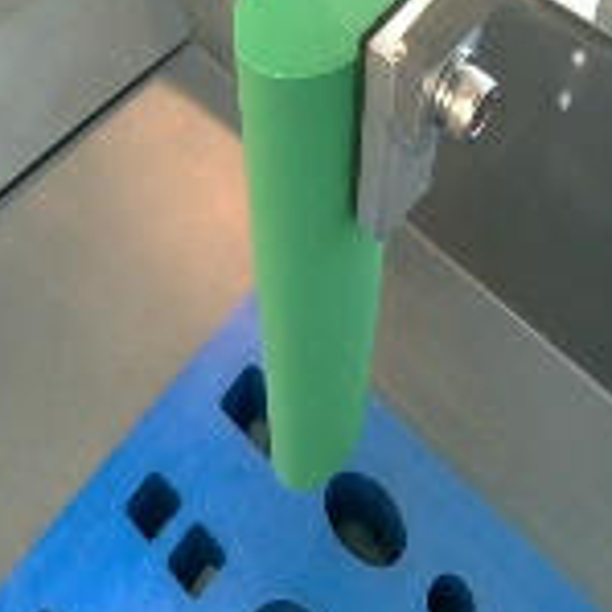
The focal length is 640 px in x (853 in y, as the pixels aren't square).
For this photo, is the surface at <548, 338> or the rod at <310, 223> closer to the camera?
1) the surface at <548, 338> 2) the rod at <310, 223>
2
What's the distance from my viewpoint to the surface at <289, 318>?
1) 4.1 centimeters 2) 8.0 centimeters 3) 2.1 centimeters 4) 15.7 centimeters
4
How far is the rod at <310, 223> away from the surface at <548, 338>?
1) 18.8 centimeters 2) 113.9 centimeters 3) 34.3 centimeters 4) 62.5 centimeters
3
Along the viewing direction, how far away is the surface at <22, 347>?
1) 64.5 centimeters 2) 43.3 centimeters
2
From where this photo was taken, how far away is the surface at <359, 515>?
1) 36.9 centimeters 2) 75.4 centimeters
1
Which object has the greater depth, the surface at <162, 182> or the surface at <609, 408>?
1) the surface at <162, 182> 2) the surface at <609, 408>
1
